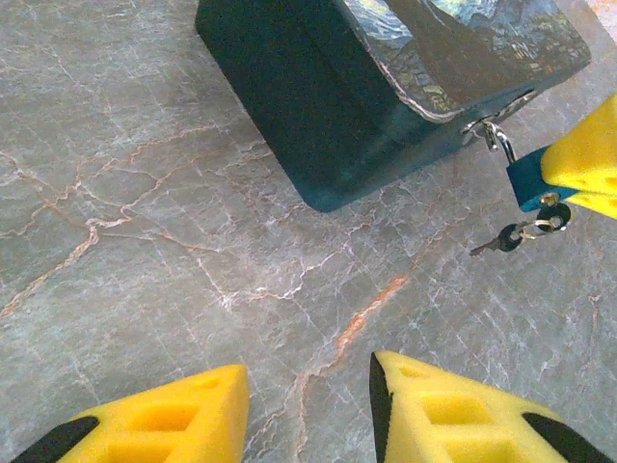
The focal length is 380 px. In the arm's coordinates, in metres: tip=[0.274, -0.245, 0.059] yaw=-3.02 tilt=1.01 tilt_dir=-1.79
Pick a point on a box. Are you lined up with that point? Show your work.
Box: pixel (317, 106)
Where the gripper would land if it went straight down: (245, 388)
Error right in the image ~ 0.007 m
Error up in the image ~ 0.097 m
Image right, in the arm's axes = (cos(yaw), sin(yaw)) = (cos(-3.02), sin(-3.02)) = (-0.993, -0.121)
Image up, in the arm's axes = (-sin(yaw), cos(yaw)) = (0.121, -0.993)
Move = error right * image right + error up * image up = 0.007 * (-0.993, -0.121) + 0.097 * (0.121, -0.993) = (0.005, -0.097) m
Target = tip + move = (0.274, -0.245) + (0.005, -0.097) = (0.279, -0.342) m
Length of the move = sqrt(0.005**2 + (-0.097)**2) = 0.097 m
Lined up (within 0.02 m)? 0.097 >= 0.02, so no
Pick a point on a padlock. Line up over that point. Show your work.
Padlock: pixel (528, 178)
Where the gripper would land if it went straight down: (245, 388)
Error right in the image ~ 0.109 m
Error up in the image ~ 0.087 m
Image right, in the arm's axes = (cos(yaw), sin(yaw)) = (cos(-3.02), sin(-3.02)) = (-0.993, -0.121)
Image up, in the arm's axes = (-sin(yaw), cos(yaw)) = (0.121, -0.993)
Move = error right * image right + error up * image up = 0.109 * (-0.993, -0.121) + 0.087 * (0.121, -0.993) = (-0.098, -0.100) m
Target = tip + move = (0.274, -0.245) + (-0.098, -0.100) = (0.176, -0.345) m
Length of the move = sqrt((-0.098)**2 + (-0.100)**2) = 0.140 m
Lined up before moving (within 0.02 m)? 0.140 >= 0.02, so no
